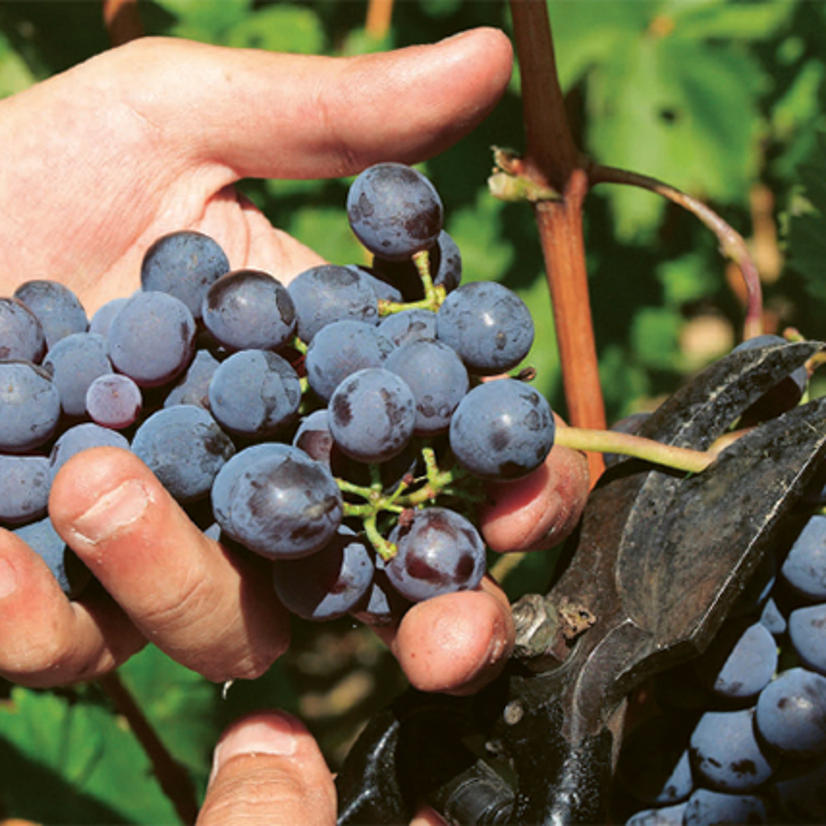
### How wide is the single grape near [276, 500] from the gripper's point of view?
1.7 centimeters.

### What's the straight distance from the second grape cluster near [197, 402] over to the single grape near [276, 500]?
2.9 centimeters.

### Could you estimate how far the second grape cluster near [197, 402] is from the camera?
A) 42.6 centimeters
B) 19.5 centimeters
B

